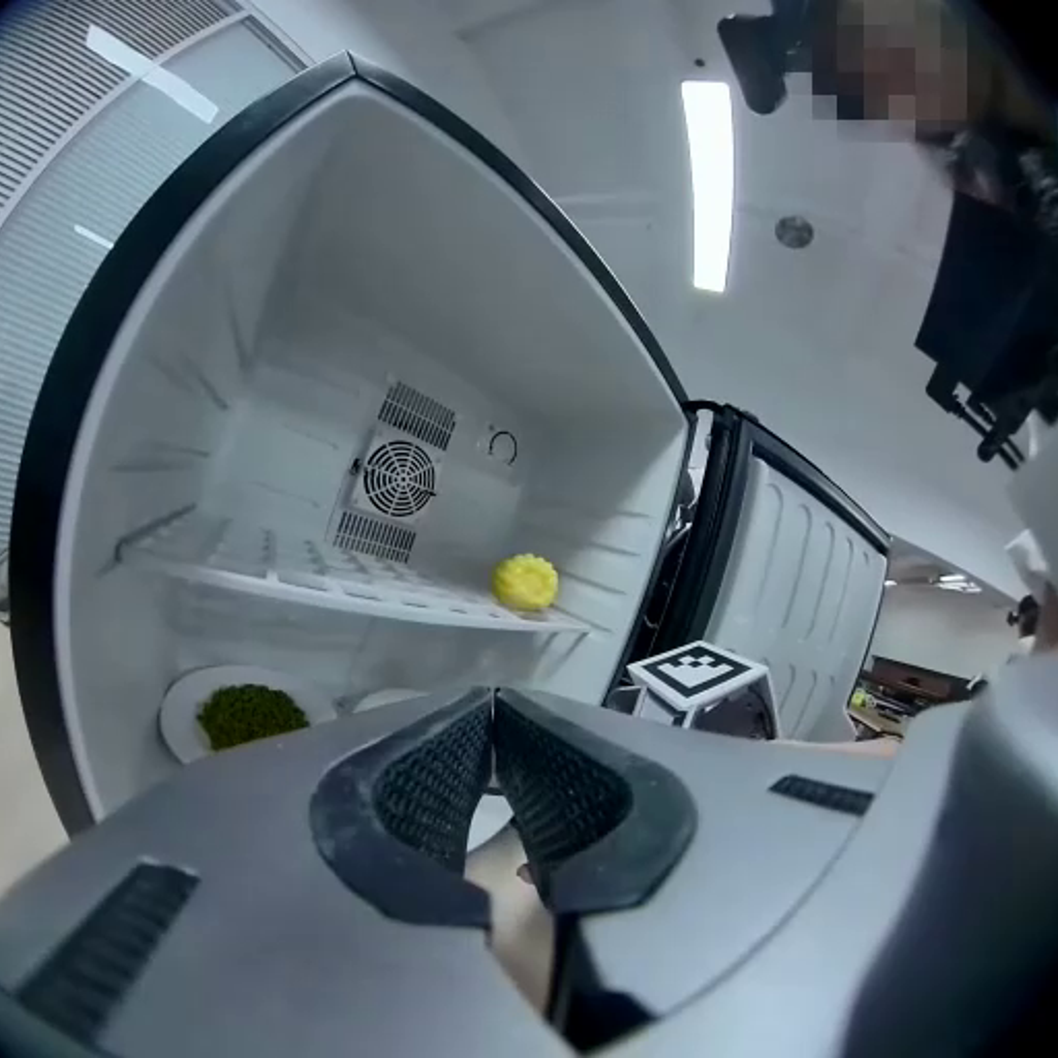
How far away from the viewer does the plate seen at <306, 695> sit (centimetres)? About 26.7 centimetres
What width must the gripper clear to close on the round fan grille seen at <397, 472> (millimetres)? About 77 millimetres
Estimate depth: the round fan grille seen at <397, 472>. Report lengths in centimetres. About 31.7 centimetres
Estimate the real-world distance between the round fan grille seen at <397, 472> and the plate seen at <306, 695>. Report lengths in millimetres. About 248 millimetres
